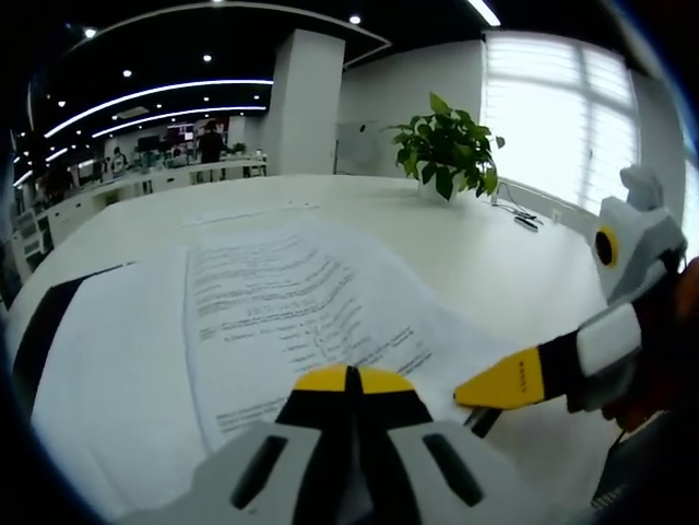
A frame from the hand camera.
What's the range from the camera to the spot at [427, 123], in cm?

Around 63.6cm.

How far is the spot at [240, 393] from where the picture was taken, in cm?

Around 9.4cm.

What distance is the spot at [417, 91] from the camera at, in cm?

Around 221.8cm.

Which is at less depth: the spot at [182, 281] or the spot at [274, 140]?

The spot at [182, 281].

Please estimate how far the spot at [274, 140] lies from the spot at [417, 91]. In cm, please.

Around 190.8cm.

